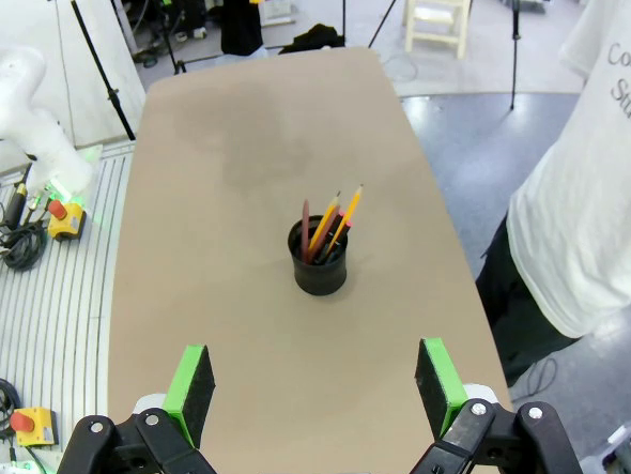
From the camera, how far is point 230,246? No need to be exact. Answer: Maybe 64 cm.
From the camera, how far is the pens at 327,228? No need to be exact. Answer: Maybe 54 cm.
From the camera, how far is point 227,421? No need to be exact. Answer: Maybe 49 cm.
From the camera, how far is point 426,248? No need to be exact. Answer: Maybe 62 cm.
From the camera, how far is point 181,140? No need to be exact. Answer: Maybe 79 cm.
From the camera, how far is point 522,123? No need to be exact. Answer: Maybe 213 cm.
